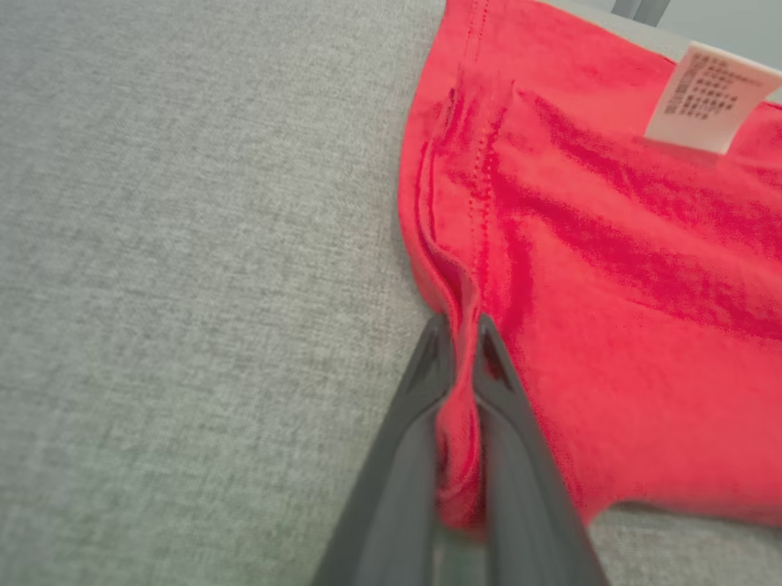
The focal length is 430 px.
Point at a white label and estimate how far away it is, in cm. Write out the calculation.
Position in the image: (718, 85)
Opposite edges: (700, 148), (734, 56)
Span in the image = √((734 − 700)² + (148 − 56)²) = 98 px
True span ≈ 2.9 cm
Distance = focal length × true span / span in the image = 430 × 2.9 / 98 = 12.7 cm
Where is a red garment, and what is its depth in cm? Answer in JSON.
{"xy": [750, 311], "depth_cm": 11.3}
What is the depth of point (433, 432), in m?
0.075
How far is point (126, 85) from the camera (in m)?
0.128
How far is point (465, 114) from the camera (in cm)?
14.0
